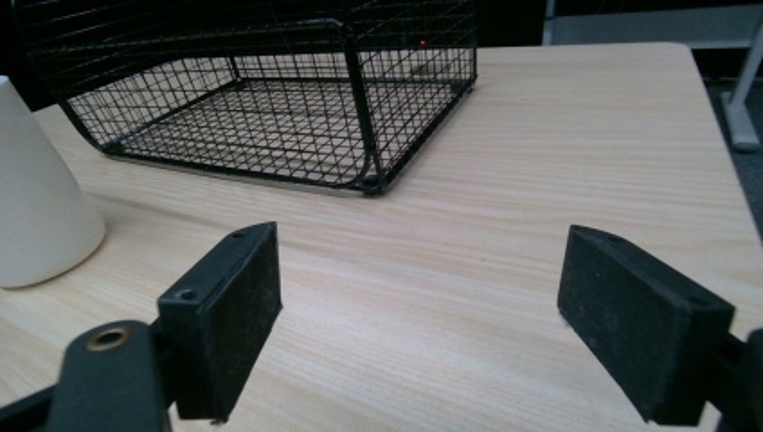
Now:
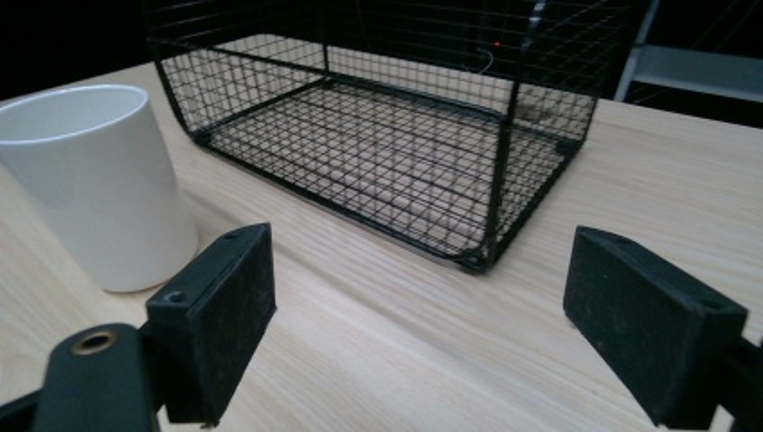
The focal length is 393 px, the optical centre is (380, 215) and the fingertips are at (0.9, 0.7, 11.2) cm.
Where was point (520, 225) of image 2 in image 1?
[414, 151]
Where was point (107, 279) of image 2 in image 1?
[7, 278]
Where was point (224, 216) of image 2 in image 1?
[135, 206]
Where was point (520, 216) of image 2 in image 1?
[414, 144]
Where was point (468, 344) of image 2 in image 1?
[367, 250]
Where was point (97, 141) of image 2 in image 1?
out of view
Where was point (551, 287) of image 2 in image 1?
[446, 191]
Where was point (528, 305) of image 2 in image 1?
[424, 209]
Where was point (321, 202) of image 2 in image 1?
[227, 172]
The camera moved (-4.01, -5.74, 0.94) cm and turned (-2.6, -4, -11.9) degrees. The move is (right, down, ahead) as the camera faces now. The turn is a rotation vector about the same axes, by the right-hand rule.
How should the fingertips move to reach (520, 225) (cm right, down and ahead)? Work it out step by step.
Match in image 1: (414, 151)
Lens distortion: small
With the camera's turn undone = (414, 151) rotated by (2.6, 4, 11.9) degrees = (457, 143)
Disparity in y = 143 - 225 = -82 px
Pixels from centre = 143 - 215 = -72 px
Depth = (focal length * move down - pixels from centre * move ahead) / disparity = (393 * (-5.74) - (-72) * 0.94) / (-82) = (-2255.82 - (-67.68)) / (-82) = -2188.14 / (-82) = 26.7 cm
Right of the camera = (x - centre x) * depth / focal length = (520 - 380) * 26.7 / 393 = 9.5 cm
Down from the camera = (y - centre y) * depth / focal length = (225 - 215) * 26.7 / 393 = 0.7 cm
From the fingertips = (right, down, depth) - fingertips = (9.5, 0.7, 26.7) - (0.9, 0.7, 11.2) = (8.6, 0.0, 15.5) cm
Between the fingers? no
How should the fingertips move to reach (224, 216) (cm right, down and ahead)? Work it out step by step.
Match in image 1: (135, 206)
Lens distortion: small
With the camera's turn undone = (135, 206) rotated by (2.6, 4, 11.9) degrees = (179, 143)
Disparity in y = 143 - 216 = -73 px
Pixels from centre = 143 - 215 = -72 px
Depth = (focal length * move down - pixels from centre * move ahead) / disparity = (393 * (-5.74) - (-72) * 0.94) / (-73) = (-2255.82 - (-67.68)) / (-73) = -2188.14 / (-73) = 30.0 cm
Right of the camera = (x - centre x) * depth / focal length = (224 - 380) * 30.0 / 393 = -11.9 cm
Down from the camera = (y - centre y) * depth / focal length = (216 - 215) * 30.0 / 393 = 0.1 cm
From the fingertips = (right, down, depth) - fingertips = (-11.9, 0.1, 30.0) - (0.9, 0.7, 11.2) = (-12.8, -0.6, 18.8) cm
Between the fingers? no
